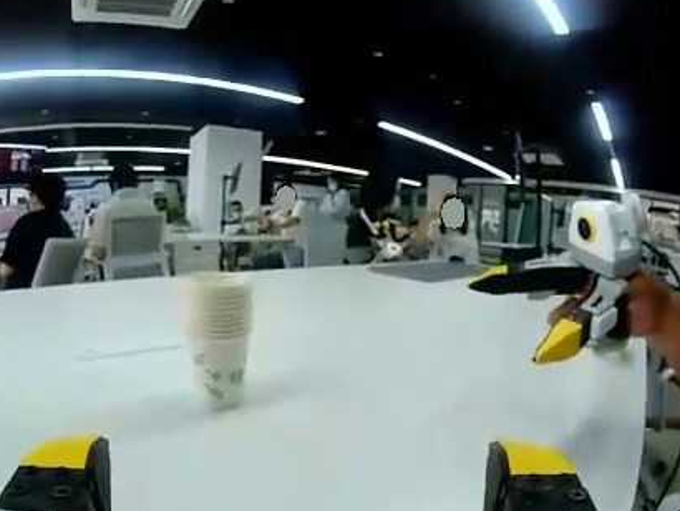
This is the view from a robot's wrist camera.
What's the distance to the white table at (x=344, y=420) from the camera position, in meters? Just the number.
0.32
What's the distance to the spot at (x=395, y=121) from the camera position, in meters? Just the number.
5.03
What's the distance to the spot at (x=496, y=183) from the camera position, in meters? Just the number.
5.54
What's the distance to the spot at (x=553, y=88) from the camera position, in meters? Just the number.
3.14
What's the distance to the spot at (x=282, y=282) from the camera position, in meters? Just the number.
1.03
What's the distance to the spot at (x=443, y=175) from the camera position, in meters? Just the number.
5.75
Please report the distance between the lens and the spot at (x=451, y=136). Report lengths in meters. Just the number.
5.35
